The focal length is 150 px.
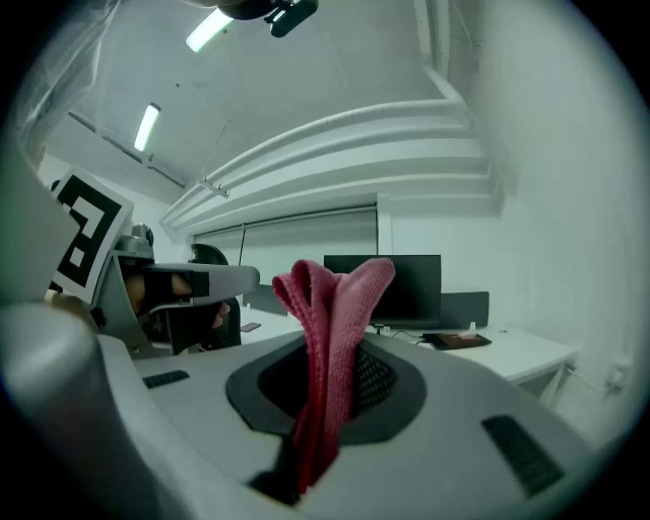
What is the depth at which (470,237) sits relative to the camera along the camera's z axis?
865mm

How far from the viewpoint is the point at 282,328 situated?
3.043 feet

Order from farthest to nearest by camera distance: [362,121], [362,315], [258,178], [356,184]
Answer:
1. [258,178]
2. [356,184]
3. [362,121]
4. [362,315]

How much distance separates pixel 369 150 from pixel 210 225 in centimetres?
272.3

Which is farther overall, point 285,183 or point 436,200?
point 285,183

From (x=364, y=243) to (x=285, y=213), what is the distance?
95.8 centimetres

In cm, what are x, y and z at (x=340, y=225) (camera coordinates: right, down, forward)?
(12.6, -32.2, 147.8)

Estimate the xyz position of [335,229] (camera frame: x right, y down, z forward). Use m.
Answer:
(0.077, -0.294, 1.495)

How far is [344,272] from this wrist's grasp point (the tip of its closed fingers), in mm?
699

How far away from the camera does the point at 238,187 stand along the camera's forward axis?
1.809 meters

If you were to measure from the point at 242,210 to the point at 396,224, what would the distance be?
74.95 inches

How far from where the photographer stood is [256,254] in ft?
6.229

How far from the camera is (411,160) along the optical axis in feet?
3.266

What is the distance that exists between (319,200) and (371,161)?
0.570m

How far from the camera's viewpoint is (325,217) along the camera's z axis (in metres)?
1.565

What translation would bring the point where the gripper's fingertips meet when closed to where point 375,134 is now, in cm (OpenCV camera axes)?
(32.7, -89.2, 74.1)

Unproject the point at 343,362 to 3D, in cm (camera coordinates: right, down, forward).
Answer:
(0.9, 5.8, 7.7)

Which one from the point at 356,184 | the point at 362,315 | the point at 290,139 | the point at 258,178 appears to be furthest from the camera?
the point at 258,178

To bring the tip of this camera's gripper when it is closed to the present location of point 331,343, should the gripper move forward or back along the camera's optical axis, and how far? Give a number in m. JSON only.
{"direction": "back", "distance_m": 0.023}

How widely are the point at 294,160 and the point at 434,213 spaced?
1195 mm

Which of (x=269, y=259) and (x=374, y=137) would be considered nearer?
(x=374, y=137)

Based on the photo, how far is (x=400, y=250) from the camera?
1053 millimetres

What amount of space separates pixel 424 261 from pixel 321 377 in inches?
30.85

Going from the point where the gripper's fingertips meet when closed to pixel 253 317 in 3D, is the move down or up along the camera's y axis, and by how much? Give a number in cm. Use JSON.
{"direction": "down", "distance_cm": 40.9}

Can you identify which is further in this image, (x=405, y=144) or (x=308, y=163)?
(x=308, y=163)

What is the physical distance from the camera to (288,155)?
1139 mm

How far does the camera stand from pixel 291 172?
1432 millimetres
